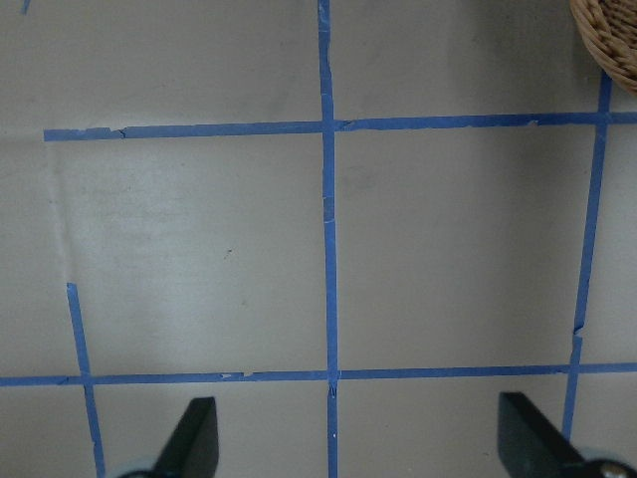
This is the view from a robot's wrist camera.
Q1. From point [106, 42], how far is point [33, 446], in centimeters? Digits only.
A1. 41.1

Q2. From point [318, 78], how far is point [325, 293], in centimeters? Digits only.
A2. 19.2

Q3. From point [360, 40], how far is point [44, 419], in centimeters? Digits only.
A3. 47.9

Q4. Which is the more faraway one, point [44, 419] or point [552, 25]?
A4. point [44, 419]

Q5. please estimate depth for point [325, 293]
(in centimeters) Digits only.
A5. 43.5

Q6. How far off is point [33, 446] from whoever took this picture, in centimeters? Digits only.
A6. 47.9

